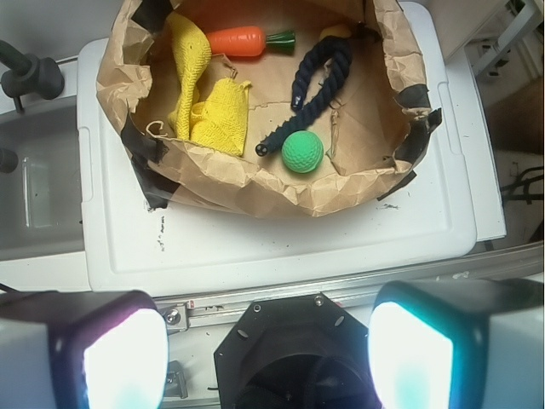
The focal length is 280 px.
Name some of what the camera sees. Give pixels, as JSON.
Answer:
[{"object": "white lid", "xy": [281, 247]}, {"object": "blue rope", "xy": [313, 86]}]

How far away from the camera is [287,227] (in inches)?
11.33
